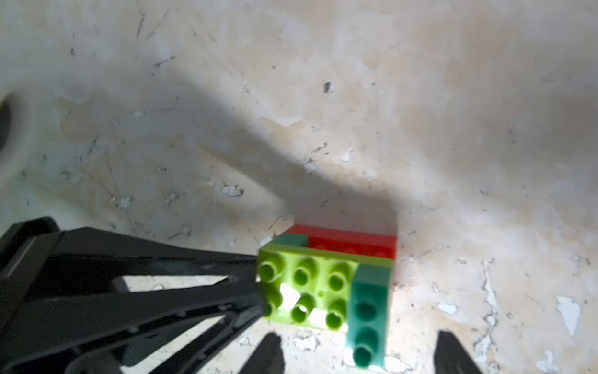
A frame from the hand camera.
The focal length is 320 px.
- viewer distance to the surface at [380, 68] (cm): 17
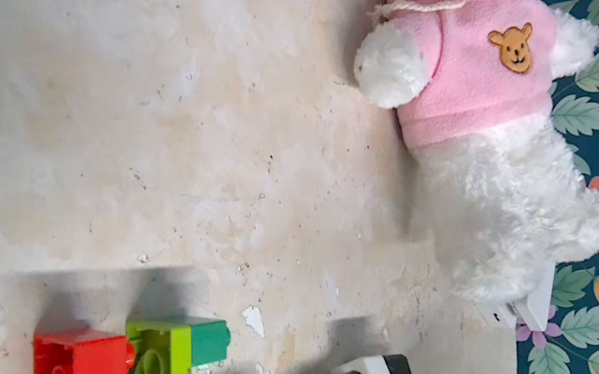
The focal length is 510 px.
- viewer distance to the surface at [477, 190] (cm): 34
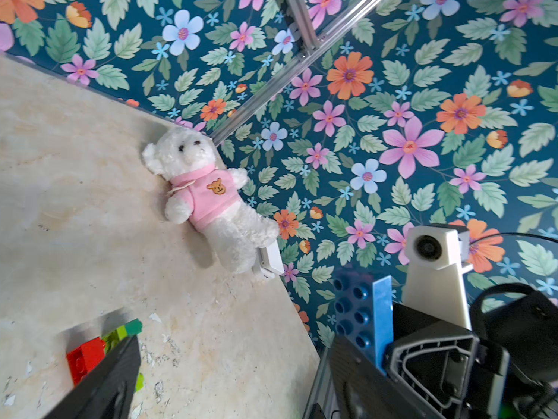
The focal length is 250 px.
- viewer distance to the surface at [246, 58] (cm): 64
